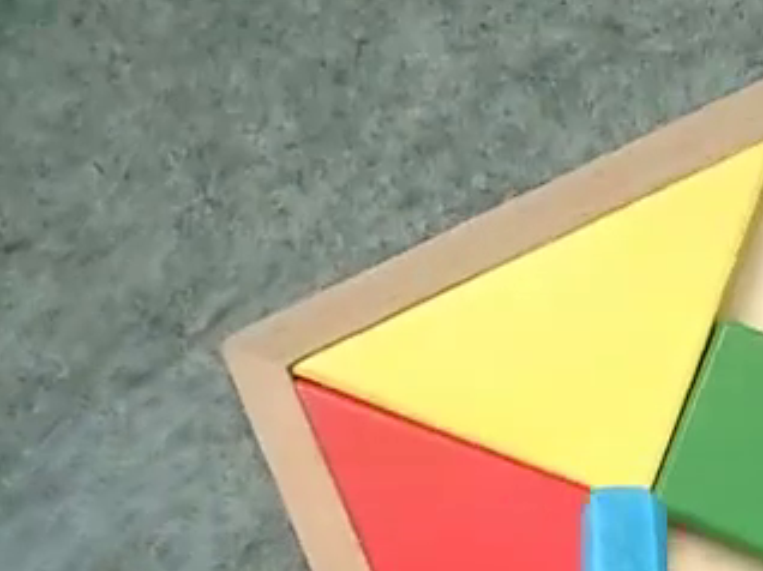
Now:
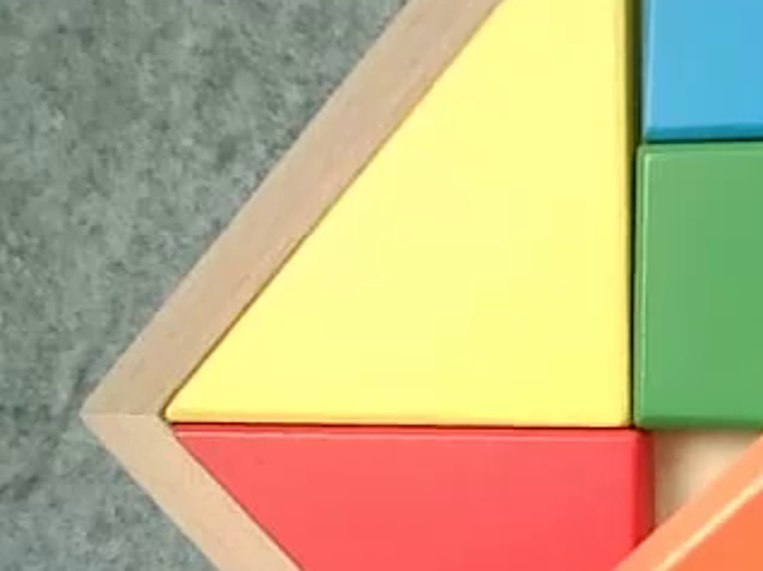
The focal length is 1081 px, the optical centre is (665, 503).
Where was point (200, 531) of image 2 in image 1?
[281, 465]
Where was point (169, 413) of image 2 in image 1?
[296, 368]
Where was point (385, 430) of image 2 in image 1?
[461, 444]
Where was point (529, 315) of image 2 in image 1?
[601, 403]
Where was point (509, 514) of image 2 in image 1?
[531, 538]
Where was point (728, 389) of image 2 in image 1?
[723, 507]
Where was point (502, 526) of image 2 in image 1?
[522, 544]
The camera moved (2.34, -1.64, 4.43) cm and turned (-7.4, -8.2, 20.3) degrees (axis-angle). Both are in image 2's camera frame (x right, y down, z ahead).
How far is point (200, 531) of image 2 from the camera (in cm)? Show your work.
Match in image 1: (281, 465)
Lens distortion: small
Corrected for the turn = (281, 465) rotated by (7.4, 8.2, -20.3) degrees = (430, 436)
Shift in x = 430 - 200 = 230 px
Pixels from centre = 430 - 665 = -235 px
Depth = (focal length * move right - pixels from centre * move ahead) / shift = (1081 * 2.34 - (-235) * 4.43) / 230 = (2529.54 - (-1041.05)) / 230 = 3570.59 / 230 = 15.5 cm
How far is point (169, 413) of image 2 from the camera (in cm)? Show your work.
Match in image 1: (296, 368)
Lens distortion: small
Corrected for the turn = (296, 368) rotated by (7.4, 8.2, -20.3) degrees = (407, 342)
Shift in x = 407 - 169 = 238 px
Pixels from centre = 407 - 665 = -258 px
Depth = (focal length * move right - pixels from centre * move ahead) / shift = (1081 * 2.34 - (-258) * 4.43) / 238 = (2529.54 - (-1142.94)) / 238 = 3672.48 / 238 = 15.4 cm
